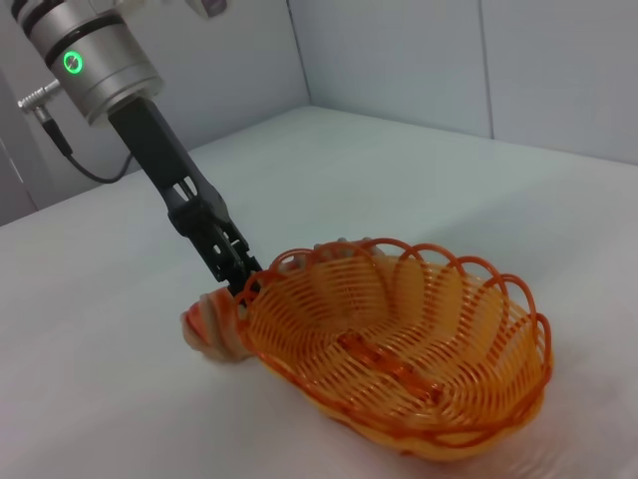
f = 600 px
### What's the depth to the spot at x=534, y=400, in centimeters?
28.8 cm

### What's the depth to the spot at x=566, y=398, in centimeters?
31.7 cm

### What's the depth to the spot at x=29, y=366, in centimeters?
47.5 cm

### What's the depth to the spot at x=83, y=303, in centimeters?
55.1 cm

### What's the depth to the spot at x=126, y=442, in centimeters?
36.9 cm

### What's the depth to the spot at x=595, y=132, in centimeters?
54.7 cm

